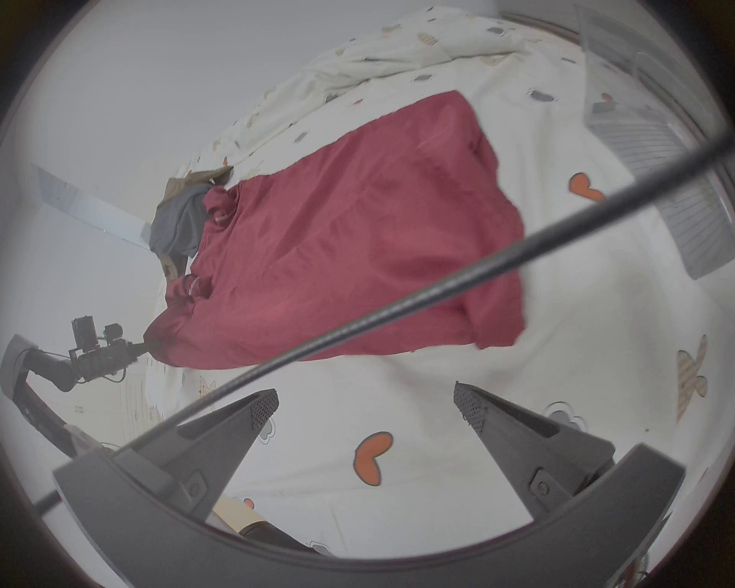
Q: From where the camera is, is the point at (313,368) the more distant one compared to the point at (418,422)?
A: yes
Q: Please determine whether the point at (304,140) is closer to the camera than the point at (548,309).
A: no
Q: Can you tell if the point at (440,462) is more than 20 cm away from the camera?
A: no
